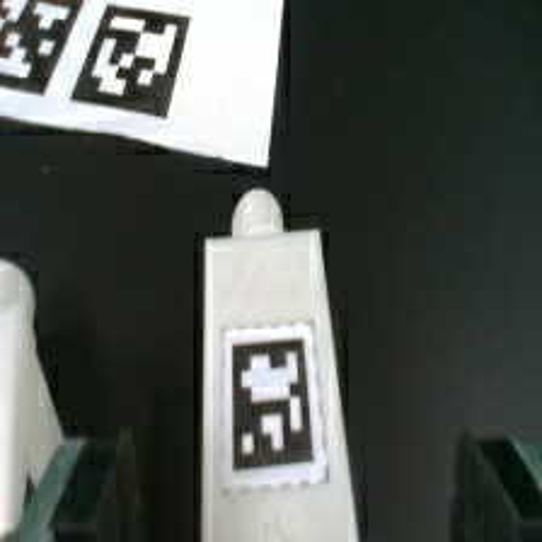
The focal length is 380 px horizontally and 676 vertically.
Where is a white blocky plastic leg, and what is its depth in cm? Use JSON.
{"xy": [274, 458], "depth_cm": 9.3}
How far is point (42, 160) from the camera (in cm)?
17.1
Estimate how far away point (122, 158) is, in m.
0.174
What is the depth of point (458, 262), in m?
0.160
